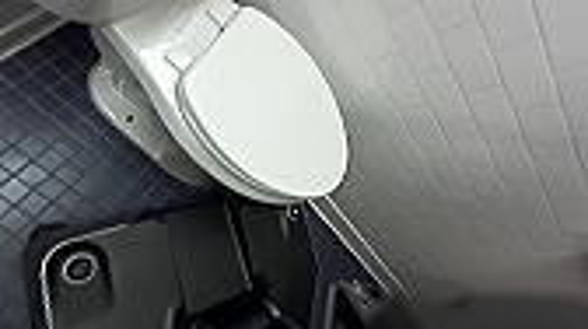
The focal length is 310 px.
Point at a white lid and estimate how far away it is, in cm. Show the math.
Position in the image: (260, 106)
Endpoints: (212, 53), (338, 179)
Apparent size = sqrt((338 - 212)**2 + (179 - 53)**2) = 178 px
Physical size ~ 40.4 cm
Distance = focal length * physical size / apparent size = 310 * 40.4 / 178 = 70.4 cm
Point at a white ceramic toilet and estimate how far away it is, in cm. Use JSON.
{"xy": [208, 85], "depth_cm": 58.1}
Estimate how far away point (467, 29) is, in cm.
57.8
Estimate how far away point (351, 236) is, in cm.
141.4
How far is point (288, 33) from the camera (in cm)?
80.3
